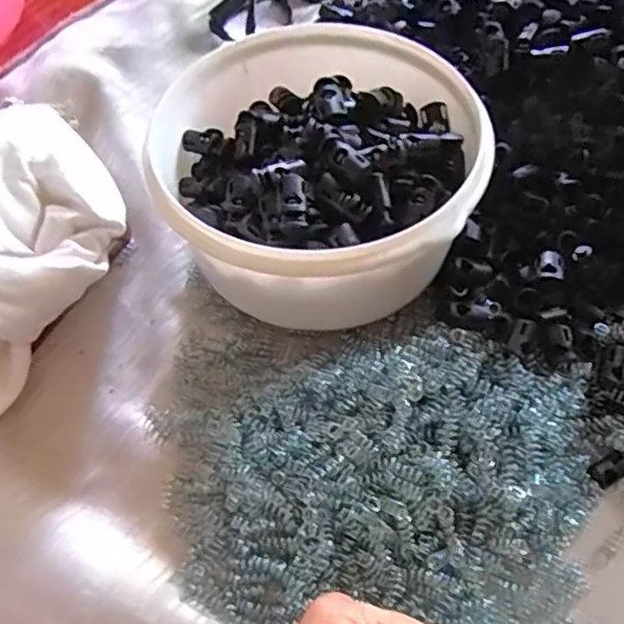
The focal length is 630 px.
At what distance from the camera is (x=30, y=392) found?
1.082ft

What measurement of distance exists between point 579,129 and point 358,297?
0.15 metres

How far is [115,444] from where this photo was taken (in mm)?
313

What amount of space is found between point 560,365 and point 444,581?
0.371 feet

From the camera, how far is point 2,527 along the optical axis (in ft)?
0.96

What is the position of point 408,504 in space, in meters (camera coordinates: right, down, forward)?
(0.043, 0.086, 0.275)

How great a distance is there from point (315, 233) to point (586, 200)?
5.37 inches

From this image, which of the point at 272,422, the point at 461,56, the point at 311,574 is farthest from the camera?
the point at 461,56

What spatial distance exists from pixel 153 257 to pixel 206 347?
6.8 cm

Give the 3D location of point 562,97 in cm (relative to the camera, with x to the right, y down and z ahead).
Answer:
(13.4, -11.4, 33.7)

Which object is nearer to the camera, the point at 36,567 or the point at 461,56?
the point at 36,567

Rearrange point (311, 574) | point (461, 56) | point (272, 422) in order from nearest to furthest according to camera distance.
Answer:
point (311, 574) → point (272, 422) → point (461, 56)

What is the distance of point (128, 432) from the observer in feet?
1.03

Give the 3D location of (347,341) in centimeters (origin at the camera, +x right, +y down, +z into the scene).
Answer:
(1.9, 1.6, 33.1)

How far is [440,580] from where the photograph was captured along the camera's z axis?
26.9 cm

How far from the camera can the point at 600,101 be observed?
0.32 metres

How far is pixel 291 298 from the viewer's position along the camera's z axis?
29.3 cm

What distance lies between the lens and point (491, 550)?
27.4 centimetres

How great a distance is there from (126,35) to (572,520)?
40.1 centimetres

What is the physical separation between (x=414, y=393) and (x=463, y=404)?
0.02 meters

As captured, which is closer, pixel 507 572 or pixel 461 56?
pixel 507 572

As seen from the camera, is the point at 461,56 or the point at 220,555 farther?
the point at 461,56

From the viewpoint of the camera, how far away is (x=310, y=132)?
0.31 metres
